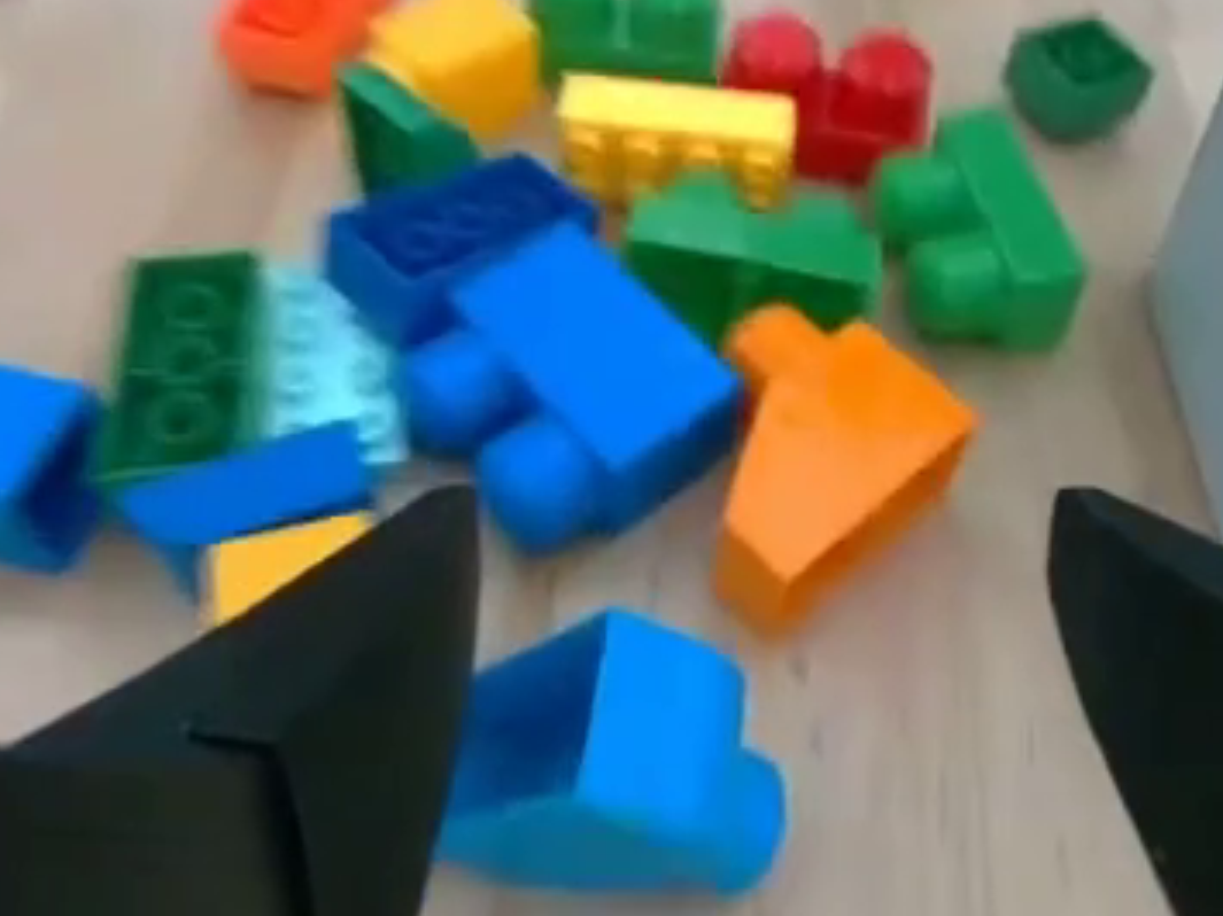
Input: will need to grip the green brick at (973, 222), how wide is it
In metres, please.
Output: 0.042 meters.
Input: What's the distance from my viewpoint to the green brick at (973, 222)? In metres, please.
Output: 0.295 meters.
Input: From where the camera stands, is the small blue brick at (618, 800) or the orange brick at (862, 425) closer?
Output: The small blue brick.
